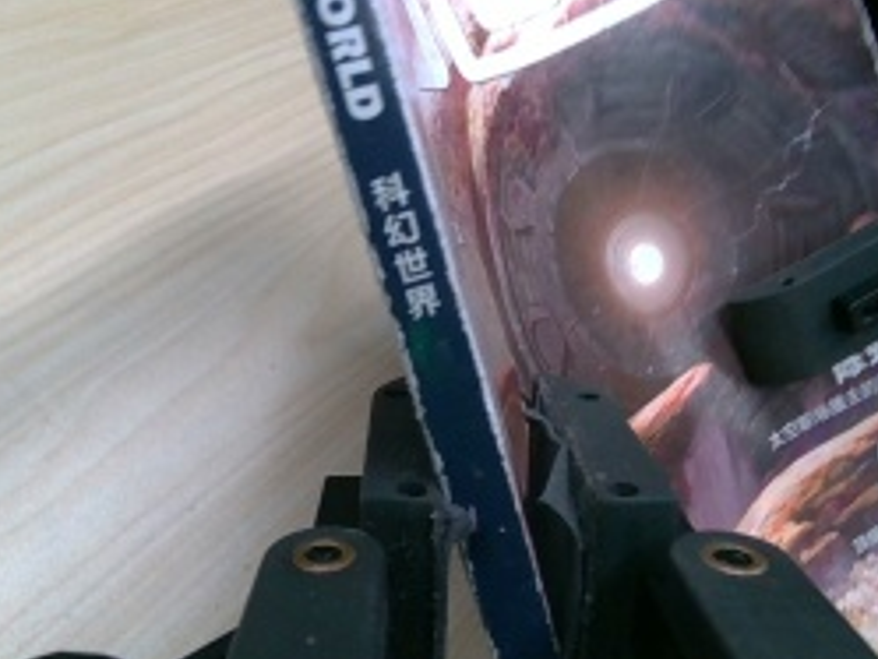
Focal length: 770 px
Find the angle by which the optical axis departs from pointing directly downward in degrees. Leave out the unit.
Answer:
46
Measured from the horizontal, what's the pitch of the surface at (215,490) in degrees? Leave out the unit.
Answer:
0
